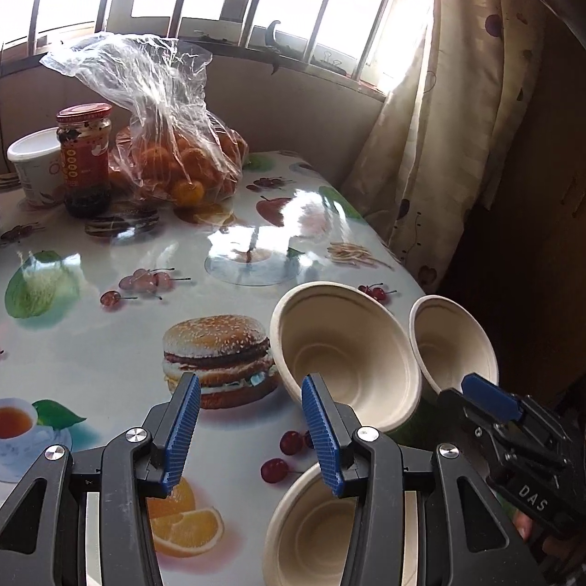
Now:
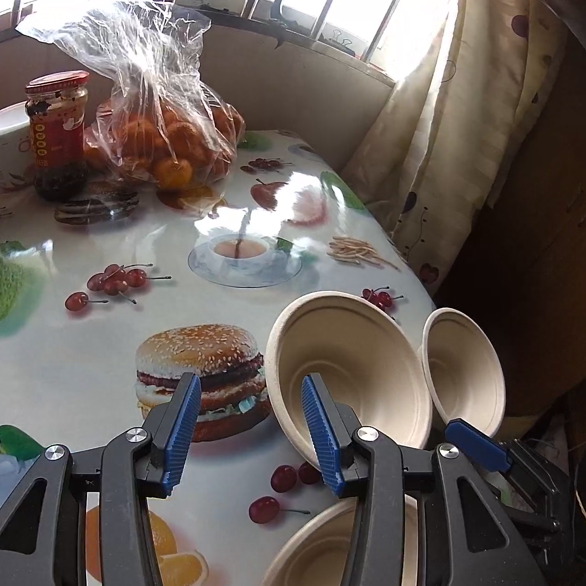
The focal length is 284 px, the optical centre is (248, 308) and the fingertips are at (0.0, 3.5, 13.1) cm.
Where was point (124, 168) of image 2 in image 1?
[145, 189]
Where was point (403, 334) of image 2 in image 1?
[392, 317]
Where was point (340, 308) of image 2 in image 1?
[333, 296]
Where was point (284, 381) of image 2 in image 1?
[288, 358]
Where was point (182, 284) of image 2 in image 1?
[200, 284]
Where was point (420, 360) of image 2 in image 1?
[407, 337]
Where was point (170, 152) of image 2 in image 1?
[184, 174]
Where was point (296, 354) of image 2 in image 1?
[297, 337]
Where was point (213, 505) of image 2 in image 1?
[229, 464]
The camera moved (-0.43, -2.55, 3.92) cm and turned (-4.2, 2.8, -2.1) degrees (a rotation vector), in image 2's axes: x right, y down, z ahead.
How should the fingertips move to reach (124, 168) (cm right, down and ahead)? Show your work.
Same point in image 1: (145, 189)
Lens distortion: too large to triangulate
Depth by eye ≈ 25.1 cm
Right of the camera ≈ -13.0 cm
Down from the camera ≈ -14.7 cm
Offset = (right, down, depth) - fingertips = (-13.0, -14.7, 25.1) - (0.0, 3.5, 13.1) = (-13.0, -18.2, 12.0) cm
Between the fingers? no
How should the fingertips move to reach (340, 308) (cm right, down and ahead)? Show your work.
Same point in image 1: (333, 296)
Lens distortion: small
Without the rotation = (333, 296) rotated by (4.2, -2.8, 2.1) degrees = (319, 278)
Shift in y = 278 - 308 = -30 px
Pixels from centre = 278 - 308 = -30 px
Depth = (focal length × move down - pixels from centre × move ahead) / shift = (284 × (-2.55) - (-30) × 3.92) / (-30) = (-724.2 - (-117.6)) / (-30) = -606.6 / (-30) = 20.2 cm
Right of the camera ≈ 6.7 cm
Down from the camera ≈ 0.0 cm
Offset = (right, down, depth) - fingertips = (6.7, 0.0, 20.2) - (0.0, 3.5, 13.1) = (6.7, -3.5, 7.1) cm
Between the fingers? no
